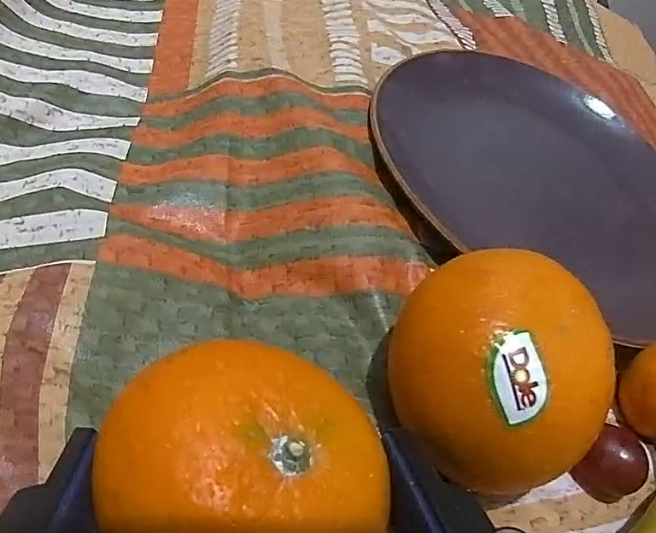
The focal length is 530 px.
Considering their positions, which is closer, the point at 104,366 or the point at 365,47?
the point at 104,366

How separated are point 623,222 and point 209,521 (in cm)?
24.3

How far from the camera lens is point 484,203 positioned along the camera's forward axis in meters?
0.215

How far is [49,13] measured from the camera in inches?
9.09

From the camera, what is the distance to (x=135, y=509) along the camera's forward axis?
0.259 ft

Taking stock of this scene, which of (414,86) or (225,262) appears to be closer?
(225,262)

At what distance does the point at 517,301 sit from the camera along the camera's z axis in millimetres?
121

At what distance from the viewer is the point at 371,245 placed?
177mm

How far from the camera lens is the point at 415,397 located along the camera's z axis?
0.124 m

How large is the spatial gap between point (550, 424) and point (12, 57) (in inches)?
10.13

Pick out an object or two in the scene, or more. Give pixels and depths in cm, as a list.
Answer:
- orange (241, 483): 8.2 cm

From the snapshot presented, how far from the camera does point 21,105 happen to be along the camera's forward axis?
0.193m

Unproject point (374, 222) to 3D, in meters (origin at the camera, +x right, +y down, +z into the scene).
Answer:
(0.016, -0.015, 0.183)

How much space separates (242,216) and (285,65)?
98 mm

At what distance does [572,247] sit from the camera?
0.216m

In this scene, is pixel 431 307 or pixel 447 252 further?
pixel 447 252

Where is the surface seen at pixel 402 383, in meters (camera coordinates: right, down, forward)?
(0.019, 0.029, 0.129)

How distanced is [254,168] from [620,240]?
17.6 cm
